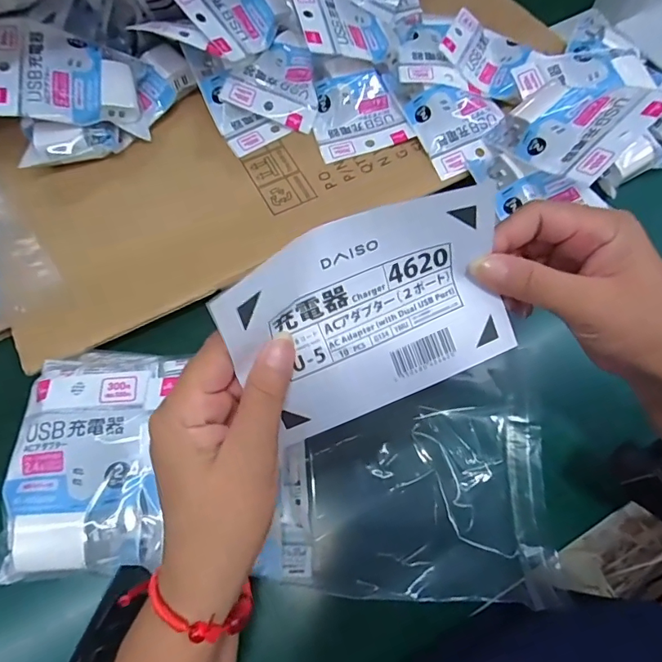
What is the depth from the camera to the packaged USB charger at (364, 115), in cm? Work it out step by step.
Opposite edges: (313, 131), (401, 108)
Real size across the line of sight ≈ 9.2 cm
Size in the image = √((401 - 313)² + (131 - 108)²) = 91 px
Focal length ≈ 460 px
Distance from the camera = focal length × real size / size in the image = 460 × 9.2 / 91 = 46.5 cm
